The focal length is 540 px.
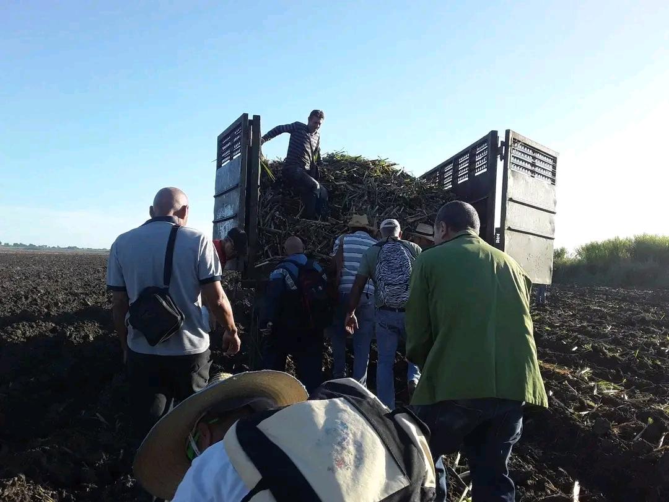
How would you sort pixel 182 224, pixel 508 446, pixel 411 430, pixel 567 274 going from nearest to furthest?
pixel 411 430 < pixel 508 446 < pixel 182 224 < pixel 567 274

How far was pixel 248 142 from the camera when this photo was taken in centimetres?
531

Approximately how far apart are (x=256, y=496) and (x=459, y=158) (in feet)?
19.4

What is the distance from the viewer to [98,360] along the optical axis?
6.74 metres

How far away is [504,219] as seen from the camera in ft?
17.8

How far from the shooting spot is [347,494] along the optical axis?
108 cm

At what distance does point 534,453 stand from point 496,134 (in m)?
3.10

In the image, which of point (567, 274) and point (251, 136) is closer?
point (251, 136)

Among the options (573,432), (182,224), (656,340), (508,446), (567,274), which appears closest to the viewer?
(508,446)

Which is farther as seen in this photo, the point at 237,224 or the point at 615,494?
the point at 237,224

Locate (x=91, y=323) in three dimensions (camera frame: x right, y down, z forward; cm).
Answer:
(-377, 113, 837)

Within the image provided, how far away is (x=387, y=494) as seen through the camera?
3.82 feet

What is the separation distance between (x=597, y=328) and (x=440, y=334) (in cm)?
707

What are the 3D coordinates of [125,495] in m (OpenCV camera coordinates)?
(-1.46, 1.70, 3.75)

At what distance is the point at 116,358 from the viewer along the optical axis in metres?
6.83

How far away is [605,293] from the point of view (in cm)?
1644

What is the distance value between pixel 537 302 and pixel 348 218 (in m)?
6.14

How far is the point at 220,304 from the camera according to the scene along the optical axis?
3301 millimetres

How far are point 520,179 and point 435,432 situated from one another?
372 centimetres

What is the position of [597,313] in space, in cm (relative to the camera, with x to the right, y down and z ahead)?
(528, 125, 1082)

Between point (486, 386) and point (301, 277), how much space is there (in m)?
2.38

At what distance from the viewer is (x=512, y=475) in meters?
4.12

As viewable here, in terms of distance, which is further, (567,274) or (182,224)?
(567,274)
